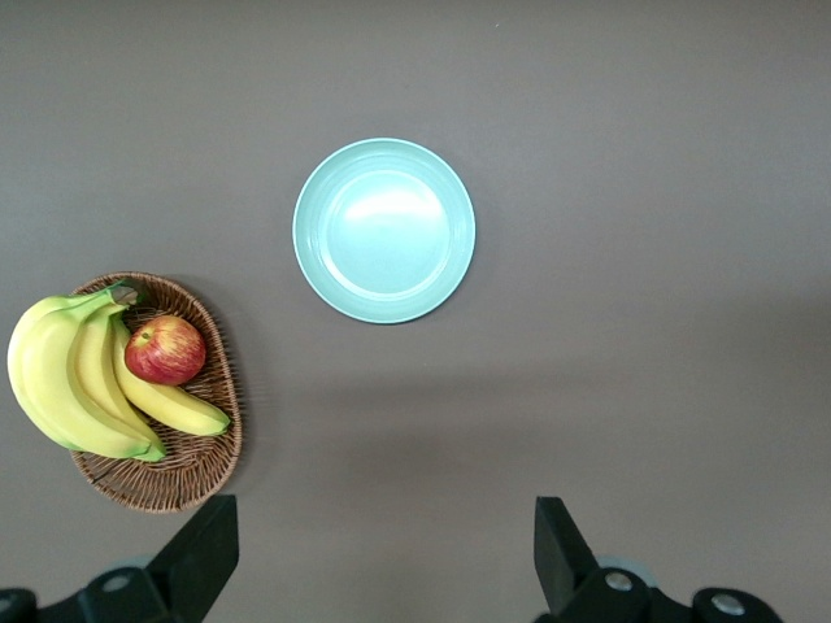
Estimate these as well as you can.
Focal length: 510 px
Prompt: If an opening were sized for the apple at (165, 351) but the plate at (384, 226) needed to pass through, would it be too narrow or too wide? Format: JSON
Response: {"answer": "too narrow"}

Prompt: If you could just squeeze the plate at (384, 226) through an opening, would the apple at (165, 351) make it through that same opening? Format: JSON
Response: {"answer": "yes"}

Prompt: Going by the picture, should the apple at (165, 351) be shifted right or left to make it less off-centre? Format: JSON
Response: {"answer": "right"}

